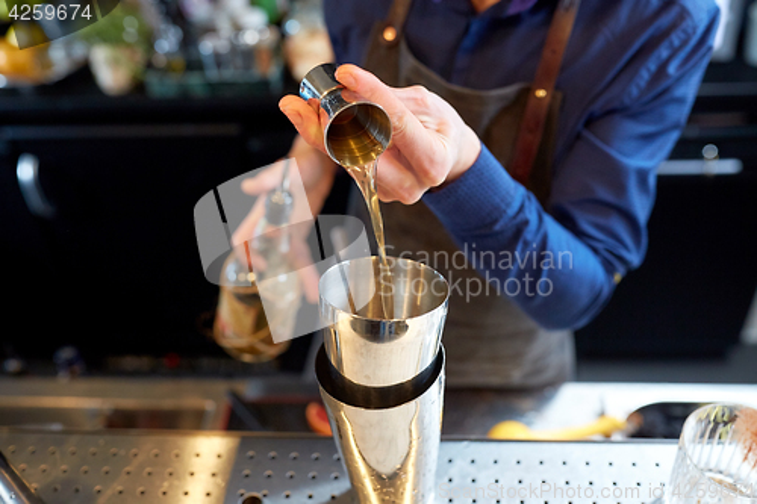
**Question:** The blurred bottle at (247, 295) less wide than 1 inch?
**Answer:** no

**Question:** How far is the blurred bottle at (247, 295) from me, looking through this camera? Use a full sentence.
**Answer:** Seen from the camera, the blurred bottle at (247, 295) lies at a depth of 32.2 inches.

